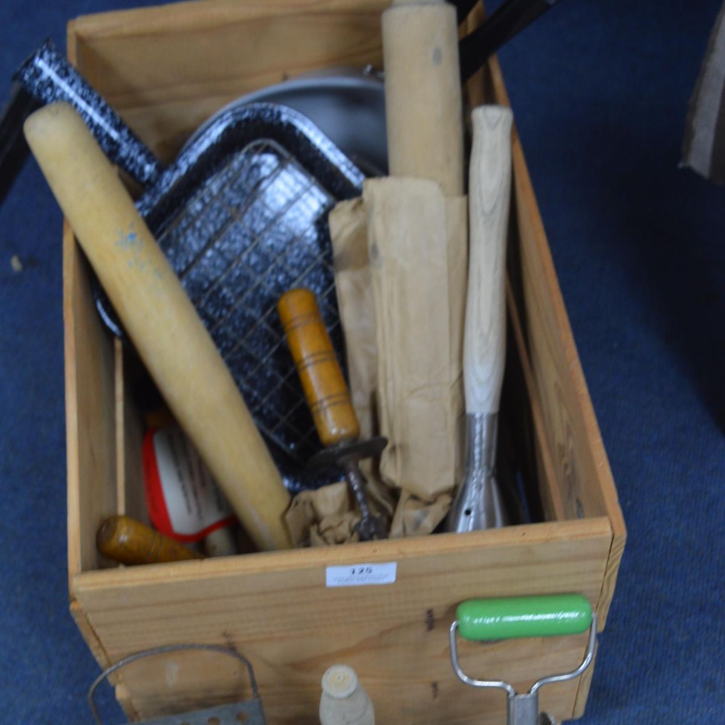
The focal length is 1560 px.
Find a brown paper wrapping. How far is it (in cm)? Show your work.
Pixel: (407, 338)
Edges: (396, 179), (418, 534)
Apparent span = √((418 − 396)² + (534 − 179)²) = 356 px
True span ≈ 25.0 cm
Distance = focal length × true span ÷ apparent span = 1560 × 25.0 ÷ 356 = 109.6 cm
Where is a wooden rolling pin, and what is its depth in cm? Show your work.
Pixel: (162, 319)
Edges: (42, 110), (288, 547)
Apparent span = √((288 − 42)² + (547 − 110)²) = 501 px
True span ≈ 34.5 cm
Distance = focal length × true span ÷ apparent span = 1560 × 34.5 ÷ 501 = 107.4 cm
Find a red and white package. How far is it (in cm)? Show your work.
Pixel: (180, 488)
Edges: (154, 431), (204, 538)
Apparent span = √((204 − 154)² + (538 − 431)²) = 118 px
True span ≈ 8.9 cm
Distance = focal length × true span ÷ apparent span = 1560 × 8.9 ÷ 118 = 117.7 cm
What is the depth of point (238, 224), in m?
1.175
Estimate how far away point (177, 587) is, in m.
0.936
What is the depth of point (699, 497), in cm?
125.5
